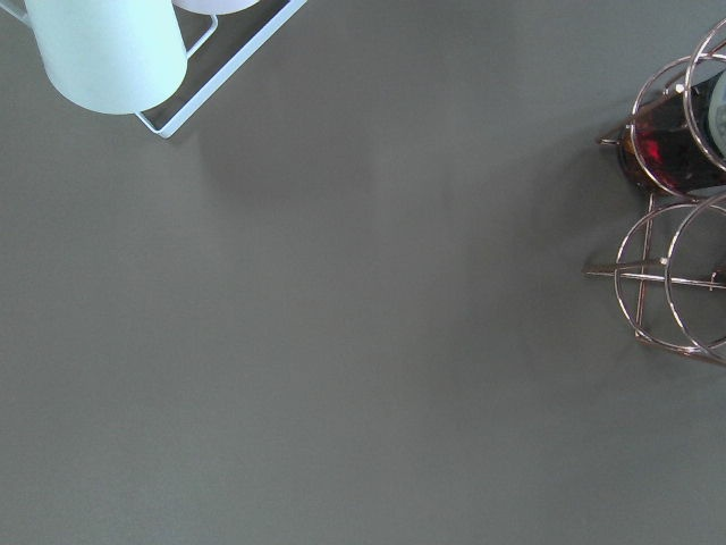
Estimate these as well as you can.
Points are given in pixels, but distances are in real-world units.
The Euclidean distance from the point at column 673, row 421 to the point at column 123, row 284 measures three hundred ninety-nine millimetres.
In camera coordinates, the point at column 307, row 252 has a depth of three hundred seventy-five millimetres.
The point at column 396, row 328 lies at a distance from the point at column 307, row 252 of about eighty-three millimetres.
Measured from the camera, the point at column 264, row 249 is three hundred seventy-seven millimetres away.
